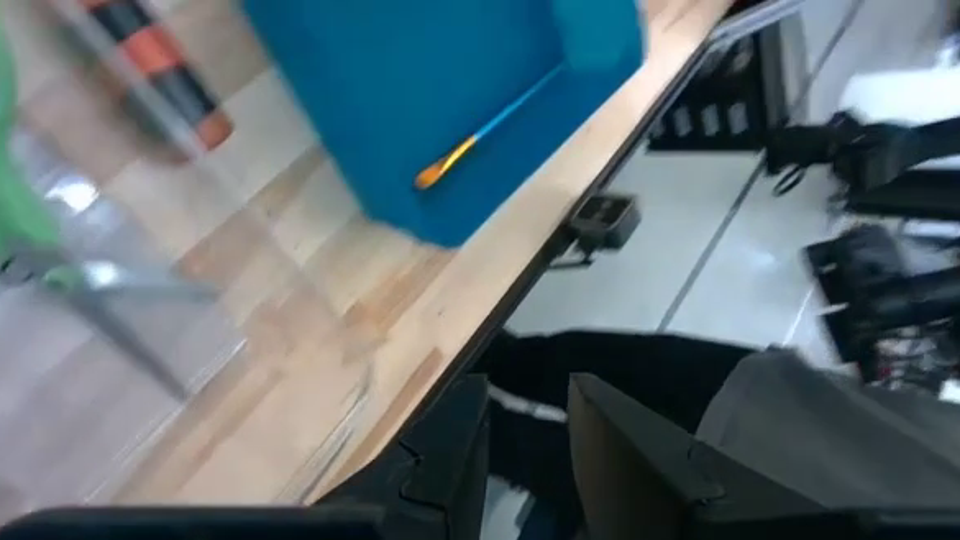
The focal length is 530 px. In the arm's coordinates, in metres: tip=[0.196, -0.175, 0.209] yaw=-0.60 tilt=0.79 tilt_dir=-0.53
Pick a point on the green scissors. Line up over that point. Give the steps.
Green scissors: pixel (5, 224)
Spot straight below the gripper: (183, 248)
Gap right in the picture ≈ -0.064 m
Gap up in the picture ≈ 0.023 m
Picture right, in the arm's axes = (cos(yaw), sin(yaw)) = (cos(-0.60), sin(-0.60)) = (0.825, -0.565)
Picture up, in the arm's axes = (-sin(yaw), cos(yaw)) = (0.565, 0.825)
Move = gap right × picture right + gap up × picture up = -0.064 × (0.825, -0.565) + 0.023 × (0.565, 0.825) = (-0.040, 0.055) m
Target = tip + move = (0.196, -0.175) + (-0.040, 0.055) = (0.156, -0.120) m
Length of the move = √((-0.040)² + 0.055²) = 0.068 m
Lined up to begin with (within 0.02 m)? 0.068 ≥ 0.02, so no
